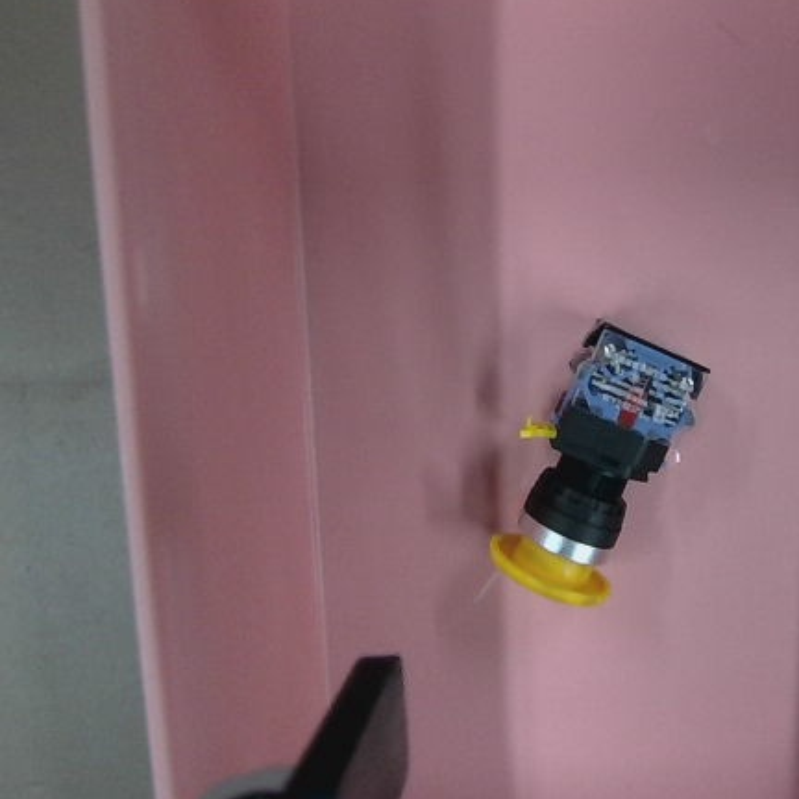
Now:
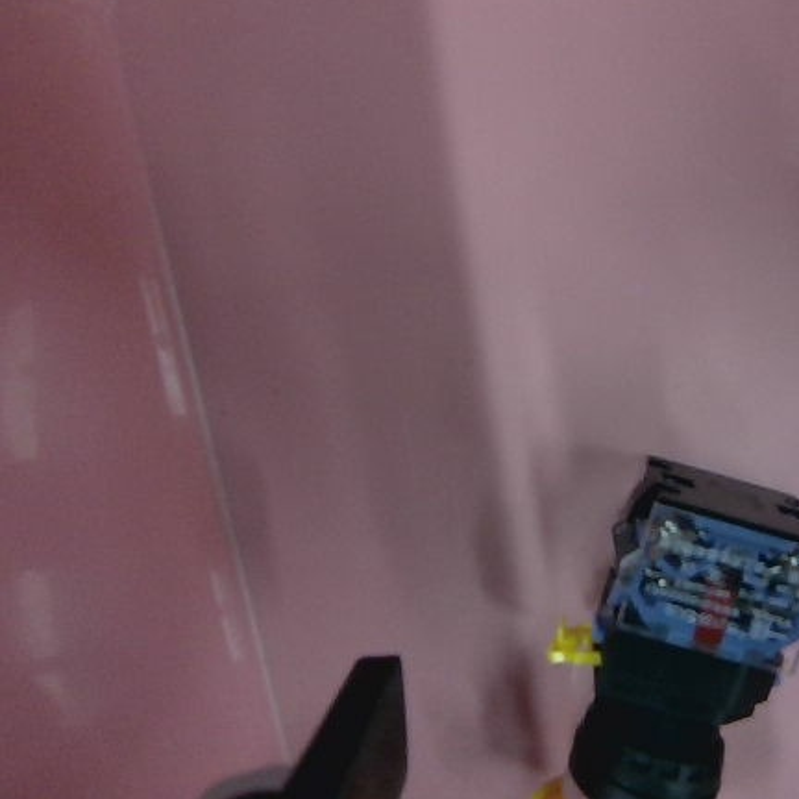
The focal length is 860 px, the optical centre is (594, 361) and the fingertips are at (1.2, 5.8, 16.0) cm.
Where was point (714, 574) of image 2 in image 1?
[635, 377]
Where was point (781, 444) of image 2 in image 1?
[684, 322]
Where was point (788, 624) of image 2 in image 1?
[676, 415]
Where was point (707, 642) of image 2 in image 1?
[625, 422]
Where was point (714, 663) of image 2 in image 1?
[629, 434]
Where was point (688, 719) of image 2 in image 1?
[608, 475]
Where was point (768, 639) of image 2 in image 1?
[663, 423]
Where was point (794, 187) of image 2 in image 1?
[708, 158]
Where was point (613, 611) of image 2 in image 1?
[569, 399]
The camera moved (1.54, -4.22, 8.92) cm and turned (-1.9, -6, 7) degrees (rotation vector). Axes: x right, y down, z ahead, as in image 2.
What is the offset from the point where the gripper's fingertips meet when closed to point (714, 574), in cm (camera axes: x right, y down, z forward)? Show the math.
In image 1: (635, 377)
Lens distortion: small
With the camera's turn undone = (635, 377) rotated by (1.9, 6, -7) degrees = (726, 338)
Shift in y = 338 - 574 = -236 px
Pixels from centre = 338 - 361 = -23 px
Depth = (focal length * move down - pixels from centre * move ahead) / shift = (860 * (-4.22) - (-23) * 8.92) / (-236) = (-3629.2 - (-205.16)) / (-236) = -3424.04 / (-236) = 14.5 cm
Right of the camera = (x - centre x) * depth / focal length = (714 - 594) * 14.5 / 860 = 2.0 cm
Down from the camera = (y - centre y) * depth / focal length = (574 - 361) * 14.5 / 860 = 3.6 cm
Offset = (right, down, depth) - fingertips = (2.0, 3.6, 14.5) - (1.2, 5.8, 16.0) = (0.8, -2.2, -1.5) cm
Between the fingers? no
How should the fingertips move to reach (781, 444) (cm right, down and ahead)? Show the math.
In image 1: (684, 322)
Lens distortion: small
With the camera's turn undone = (684, 322) rotated by (1.9, 6, -7) degrees = (769, 276)
Shift in y = 276 - 444 = -168 px
Pixels from centre = 276 - 361 = -85 px
Depth = (focal length * move down - pixels from centre * move ahead) / shift = (860 * (-4.22) - (-85) * 8.92) / (-168) = (-3629.2 - (-758.2)) / (-168) = -2871 / (-168) = 17.1 cm
Right of the camera = (x - centre x) * depth / focal length = (781 - 594) * 17.1 / 860 = 3.7 cm
Down from the camera = (y - centre y) * depth / focal length = (444 - 361) * 17.1 / 860 = 1.7 cm
Offset = (right, down, depth) - fingertips = (3.7, 1.7, 17.1) - (1.2, 5.8, 16.0) = (2.5, -4.1, 1.1) cm
Between the fingers? no
